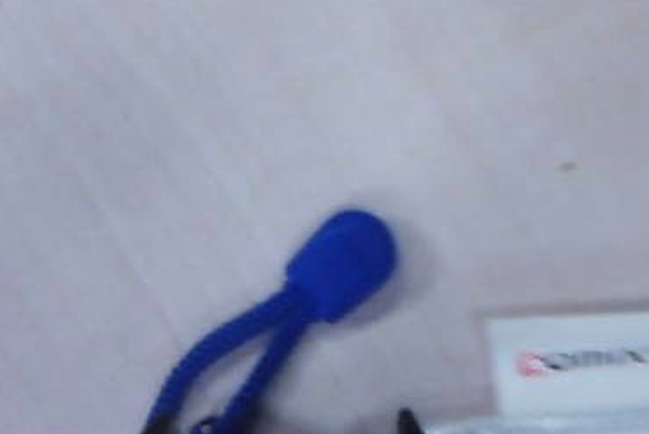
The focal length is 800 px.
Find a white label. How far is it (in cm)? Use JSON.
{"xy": [620, 357], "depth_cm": 13.3}
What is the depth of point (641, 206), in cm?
13.4
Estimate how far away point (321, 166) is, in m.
0.145
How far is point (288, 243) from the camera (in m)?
0.145
